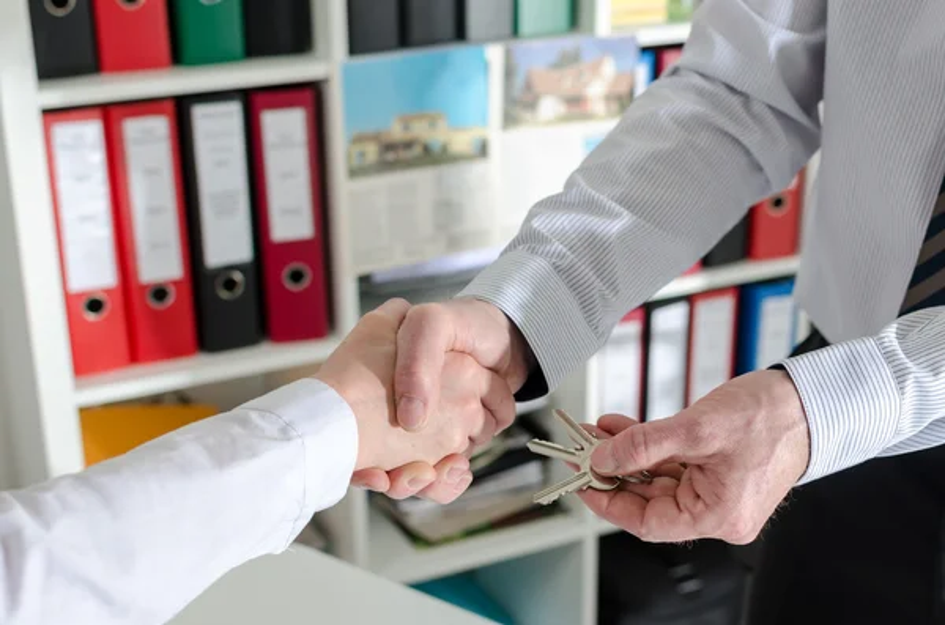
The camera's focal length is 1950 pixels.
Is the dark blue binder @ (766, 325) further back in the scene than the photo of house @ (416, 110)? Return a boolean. True
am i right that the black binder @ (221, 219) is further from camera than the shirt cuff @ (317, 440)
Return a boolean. True
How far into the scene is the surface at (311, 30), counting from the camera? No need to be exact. Measured from the camera, the surface at (311, 30) is 8 feet away.
